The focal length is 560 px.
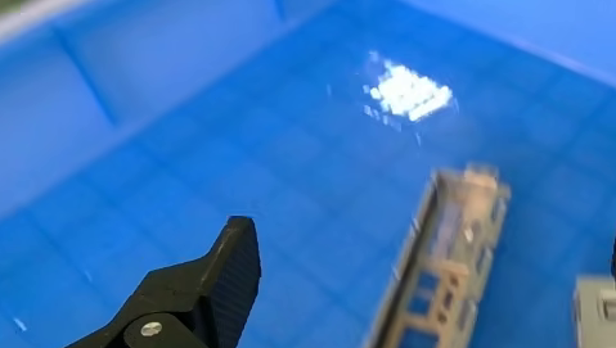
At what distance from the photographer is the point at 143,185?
0.986 ft

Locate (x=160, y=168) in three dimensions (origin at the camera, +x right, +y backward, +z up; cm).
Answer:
(-7.5, -30.7, 0.2)

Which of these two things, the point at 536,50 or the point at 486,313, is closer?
the point at 486,313

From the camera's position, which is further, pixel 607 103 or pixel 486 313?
pixel 607 103

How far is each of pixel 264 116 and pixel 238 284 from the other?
7.43 inches

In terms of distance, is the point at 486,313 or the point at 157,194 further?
the point at 157,194

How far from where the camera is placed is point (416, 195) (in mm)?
262

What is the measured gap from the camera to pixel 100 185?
1.005 ft

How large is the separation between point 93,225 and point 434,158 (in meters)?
0.169

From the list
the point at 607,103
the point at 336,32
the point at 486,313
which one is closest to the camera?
the point at 486,313

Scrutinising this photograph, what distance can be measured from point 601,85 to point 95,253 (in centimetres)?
27.2

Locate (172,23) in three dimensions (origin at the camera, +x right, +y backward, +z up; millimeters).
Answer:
(-70, -319, 80)

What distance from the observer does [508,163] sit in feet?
0.867

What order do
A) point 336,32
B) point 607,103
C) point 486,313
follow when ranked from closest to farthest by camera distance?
point 486,313, point 607,103, point 336,32

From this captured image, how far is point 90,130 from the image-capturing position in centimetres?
31.3

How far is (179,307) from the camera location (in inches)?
4.61

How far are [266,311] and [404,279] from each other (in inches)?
2.40

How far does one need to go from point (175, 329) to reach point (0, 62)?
0.694 feet

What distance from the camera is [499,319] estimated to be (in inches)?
8.34

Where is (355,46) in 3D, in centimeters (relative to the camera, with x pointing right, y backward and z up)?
(3.0, -35.0, 7.8)

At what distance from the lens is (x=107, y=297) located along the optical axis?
258mm

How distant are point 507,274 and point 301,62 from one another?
0.186m

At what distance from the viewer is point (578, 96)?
28.6 centimetres
